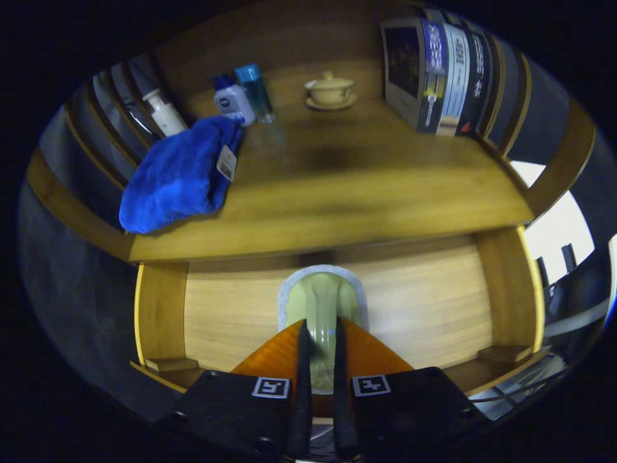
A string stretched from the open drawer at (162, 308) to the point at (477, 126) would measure 60.2 cm.
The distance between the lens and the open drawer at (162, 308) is 25.7 cm.
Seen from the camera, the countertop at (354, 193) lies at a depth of 21.3 cm.
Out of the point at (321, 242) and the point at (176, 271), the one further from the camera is the point at (176, 271).
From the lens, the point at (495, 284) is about 20.9 cm away.
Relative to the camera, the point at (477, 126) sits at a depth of 20.5 cm.
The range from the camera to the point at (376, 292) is 27.0 cm.
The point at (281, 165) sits 26.0 cm from the camera.
